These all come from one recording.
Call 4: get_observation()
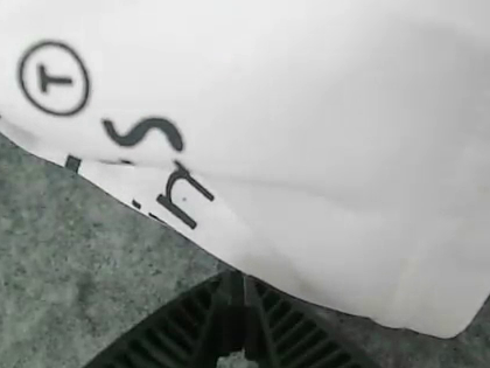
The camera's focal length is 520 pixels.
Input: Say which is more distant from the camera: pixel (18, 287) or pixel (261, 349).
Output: Pixel (18, 287).
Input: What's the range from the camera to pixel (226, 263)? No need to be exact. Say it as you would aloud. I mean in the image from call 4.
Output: Fourteen centimetres.
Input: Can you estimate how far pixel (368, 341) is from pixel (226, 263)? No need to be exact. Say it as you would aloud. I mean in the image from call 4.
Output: Four centimetres.
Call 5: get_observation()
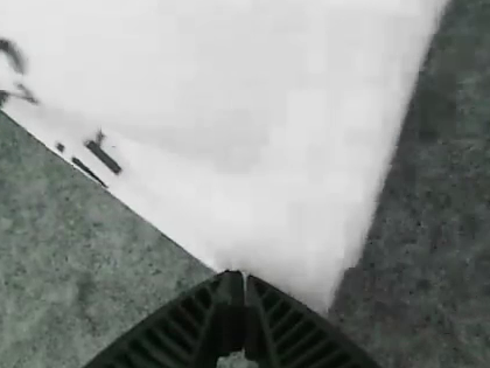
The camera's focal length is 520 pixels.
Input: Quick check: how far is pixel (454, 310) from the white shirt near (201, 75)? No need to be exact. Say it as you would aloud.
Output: Nine centimetres.
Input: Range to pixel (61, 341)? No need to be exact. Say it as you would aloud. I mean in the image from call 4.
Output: Fourteen centimetres.
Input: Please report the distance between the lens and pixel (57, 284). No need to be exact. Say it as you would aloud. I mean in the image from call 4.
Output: Fourteen centimetres.
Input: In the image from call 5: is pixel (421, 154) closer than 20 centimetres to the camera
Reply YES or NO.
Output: YES.
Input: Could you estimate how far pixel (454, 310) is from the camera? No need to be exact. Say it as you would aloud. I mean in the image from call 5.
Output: Thirteen centimetres.
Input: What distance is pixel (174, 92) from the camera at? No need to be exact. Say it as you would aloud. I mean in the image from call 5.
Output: Fourteen centimetres.
